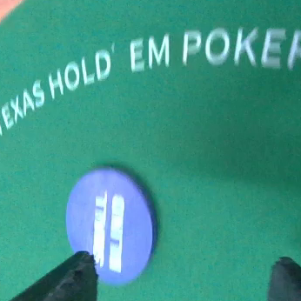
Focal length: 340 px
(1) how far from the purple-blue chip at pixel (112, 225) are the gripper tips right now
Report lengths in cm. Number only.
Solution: 5.3
